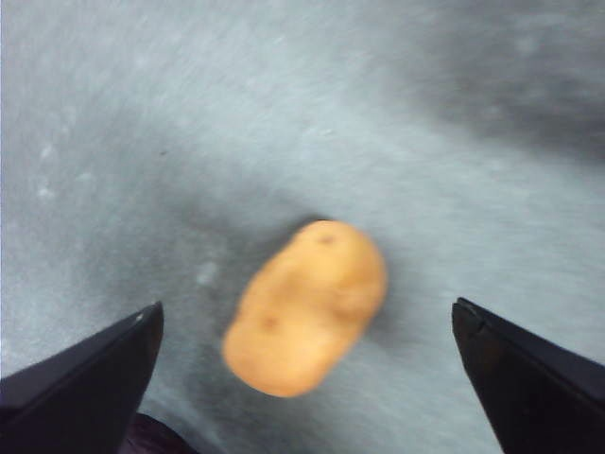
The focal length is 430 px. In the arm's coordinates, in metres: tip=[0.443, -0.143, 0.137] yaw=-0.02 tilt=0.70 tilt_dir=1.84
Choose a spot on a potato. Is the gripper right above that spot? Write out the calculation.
Potato: pixel (316, 295)
Spot straight below the gripper: (350, 332)
Offset right in the picture ≈ -0.013 m
Offset up in the picture ≈ 0.017 m
Picture right, in the arm's axes = (cos(yaw), sin(yaw)) = (cos(-0.02), sin(-0.02)) = (1.000, -0.020)
Picture up, in the arm's axes = (-sin(yaw), cos(yaw)) = (0.020, 1.000)
Move = offset right × picture right + offset up × picture up = -0.013 × (1.000, -0.020) + 0.017 × (0.020, 1.000) = (-0.013, 0.017) m
New position = tip + move = (0.443, -0.143) + (-0.013, 0.017) = (0.430, -0.126) m
Distance to move = √((-0.013)² + 0.017²) = 0.021 m
Lined up (within 0.02 m)? 0.021 ≥ 0.02, so no
